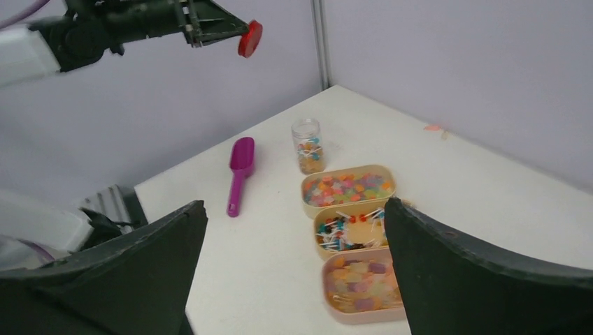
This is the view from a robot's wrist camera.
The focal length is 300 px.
Along the gripper's pointing direction, how far is the fingertip plane from the red lid (centimeters)? No need to be exact. Answer: 40
Tell me which way, left or right, the TCP should go for the red lid. Answer: left
